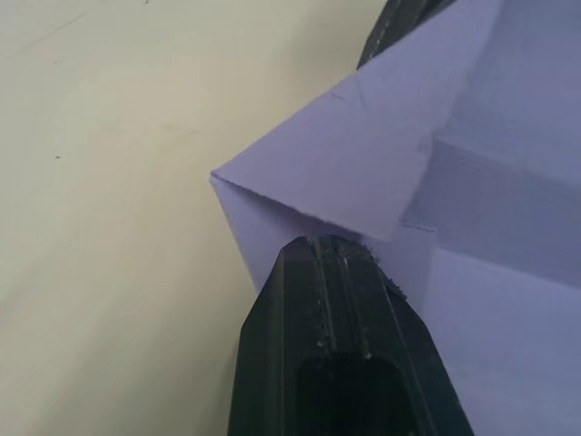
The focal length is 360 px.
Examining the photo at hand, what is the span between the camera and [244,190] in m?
0.098

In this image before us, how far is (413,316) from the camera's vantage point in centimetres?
6.4

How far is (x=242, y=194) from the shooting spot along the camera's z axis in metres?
0.099

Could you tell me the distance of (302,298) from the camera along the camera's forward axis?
62 mm

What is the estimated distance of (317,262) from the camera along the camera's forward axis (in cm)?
7.1

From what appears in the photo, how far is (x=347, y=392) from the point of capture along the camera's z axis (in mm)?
55

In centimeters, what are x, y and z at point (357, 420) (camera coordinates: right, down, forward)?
(1.0, 3.1, 5.5)

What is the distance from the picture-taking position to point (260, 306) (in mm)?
65

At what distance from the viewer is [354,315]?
0.060 m

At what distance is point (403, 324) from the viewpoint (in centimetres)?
6.2

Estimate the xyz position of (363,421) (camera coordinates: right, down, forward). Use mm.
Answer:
(11, 32, 55)
